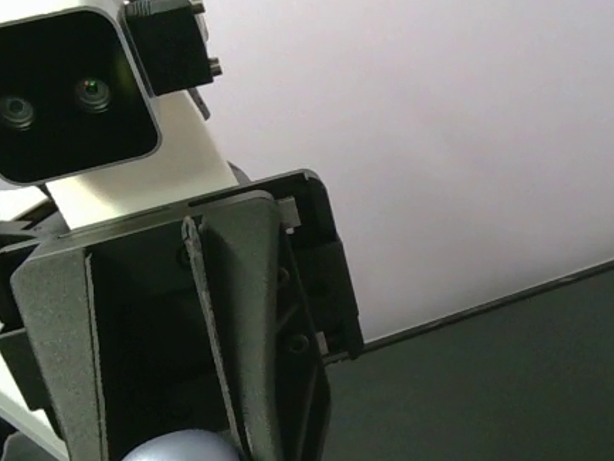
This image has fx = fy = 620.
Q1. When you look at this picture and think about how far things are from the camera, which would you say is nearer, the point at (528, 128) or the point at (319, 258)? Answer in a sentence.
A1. Between the point at (528, 128) and the point at (319, 258), the lens is nearest to the point at (319, 258).

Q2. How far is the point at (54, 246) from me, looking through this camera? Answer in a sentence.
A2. The point at (54, 246) appears at a camera distance of 170 mm.

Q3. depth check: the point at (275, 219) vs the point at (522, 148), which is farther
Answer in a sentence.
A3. Ranking the point at (275, 219) and the point at (522, 148) by depth, the farther comes out as the point at (522, 148).

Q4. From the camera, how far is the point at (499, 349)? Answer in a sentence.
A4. Looking through the camera, the point at (499, 349) is about 690 mm away.

